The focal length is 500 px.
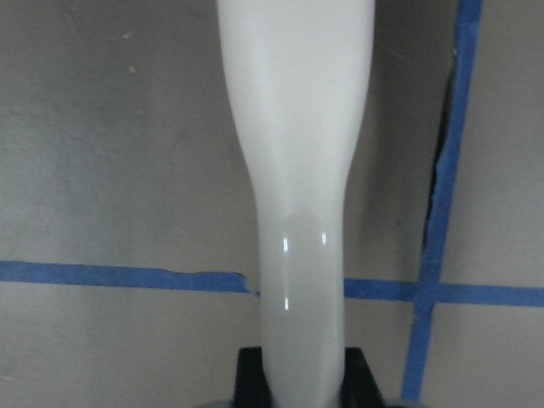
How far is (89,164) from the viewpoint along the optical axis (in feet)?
0.694

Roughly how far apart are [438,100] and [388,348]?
0.386 ft

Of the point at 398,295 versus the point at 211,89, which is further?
the point at 398,295

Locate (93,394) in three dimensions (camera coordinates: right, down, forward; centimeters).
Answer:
(-8.8, 9.3, 24.4)

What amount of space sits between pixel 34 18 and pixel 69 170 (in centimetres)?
6.1

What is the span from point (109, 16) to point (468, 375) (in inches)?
9.10

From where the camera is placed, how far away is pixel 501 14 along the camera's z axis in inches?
7.83

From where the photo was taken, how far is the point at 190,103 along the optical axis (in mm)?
206

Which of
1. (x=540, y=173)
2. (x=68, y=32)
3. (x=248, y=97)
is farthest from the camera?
(x=540, y=173)

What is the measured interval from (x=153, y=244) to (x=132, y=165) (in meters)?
0.037

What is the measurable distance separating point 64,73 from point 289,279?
13.5 centimetres

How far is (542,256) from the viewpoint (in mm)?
231

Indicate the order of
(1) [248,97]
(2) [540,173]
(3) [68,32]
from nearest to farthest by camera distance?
(1) [248,97] < (3) [68,32] < (2) [540,173]

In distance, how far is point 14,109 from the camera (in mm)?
204

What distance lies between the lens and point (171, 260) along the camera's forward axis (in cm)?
22.6

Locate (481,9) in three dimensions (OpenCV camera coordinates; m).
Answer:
(0.083, -0.077, 0.198)

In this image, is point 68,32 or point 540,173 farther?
point 540,173

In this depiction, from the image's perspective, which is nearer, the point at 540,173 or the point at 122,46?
the point at 122,46

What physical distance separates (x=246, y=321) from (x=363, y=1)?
0.520 feet

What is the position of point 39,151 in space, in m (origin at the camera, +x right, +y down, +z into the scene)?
(-0.098, -0.022, 0.209)

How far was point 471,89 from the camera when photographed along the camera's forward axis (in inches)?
8.14

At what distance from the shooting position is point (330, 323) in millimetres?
131

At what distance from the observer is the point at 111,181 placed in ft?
0.702
